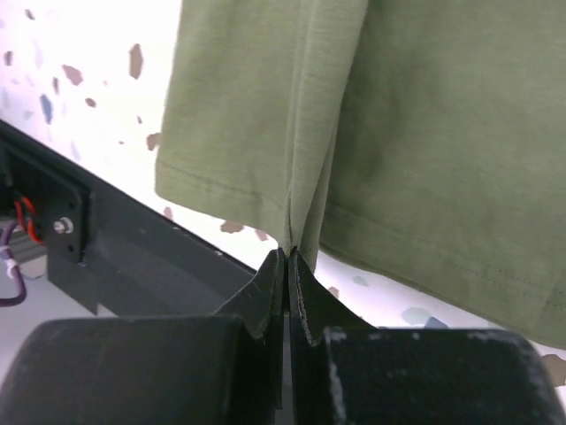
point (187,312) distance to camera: 9.9 in
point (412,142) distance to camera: 6.1 in
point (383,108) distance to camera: 6.1 in
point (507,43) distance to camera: 5.1 in
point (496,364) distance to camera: 1.2 in
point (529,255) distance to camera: 5.8 in
